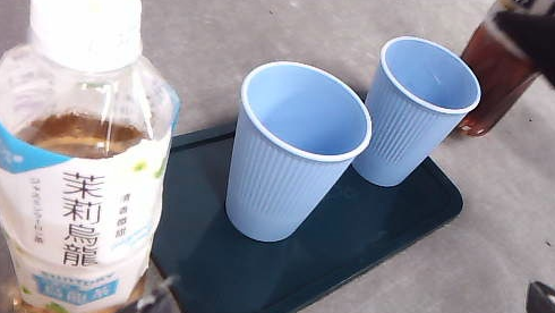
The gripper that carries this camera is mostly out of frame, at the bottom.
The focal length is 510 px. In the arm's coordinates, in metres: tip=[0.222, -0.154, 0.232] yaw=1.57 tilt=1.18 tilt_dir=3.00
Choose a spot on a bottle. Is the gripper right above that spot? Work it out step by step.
Bottle: pixel (78, 112)
Spot straight below the gripper: below the picture
Offset right in the picture ≈ -0.087 m
Offset up in the picture ≈ 0.069 m
Picture right, in the arm's axes = (cos(yaw), sin(yaw)) = (cos(1.57), sin(1.57)) = (0.001, 1.000)
Picture up, in the arm's axes = (-sin(yaw), cos(yaw)) = (-1.000, 0.001)
Move = offset right × picture right + offset up × picture up = -0.087 × (0.001, 1.000) + 0.069 × (-1.000, 0.001) = (-0.069, -0.087) m
Goal = tip + move = (0.222, -0.154) + (-0.069, -0.087) = (0.153, -0.241) m
Distance to move = √((-0.069)² + (-0.087)²) = 0.111 m
Lined up (within 0.02 m)? 0.111 ≥ 0.02, so no
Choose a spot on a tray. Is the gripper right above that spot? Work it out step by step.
Tray: pixel (242, 284)
Spot straight below the gripper: below the picture
Offset right in the picture ≈ -0.013 m
Offset up in the picture ≈ 0.132 m
Picture right, in the arm's axes = (cos(yaw), sin(yaw)) = (cos(1.57), sin(1.57)) = (0.001, 1.000)
Picture up, in the arm's axes = (-sin(yaw), cos(yaw)) = (-1.000, 0.001)
Move = offset right × picture right + offset up × picture up = -0.013 × (0.001, 1.000) + 0.132 × (-1.000, 0.001) = (-0.132, -0.013) m
Goal = tip + move = (0.222, -0.154) + (-0.132, -0.013) = (0.090, -0.167) m
Distance to move = √((-0.132)² + (-0.013)²) = 0.133 m
Lined up (within 0.02 m)? 0.133 ≥ 0.02, so no
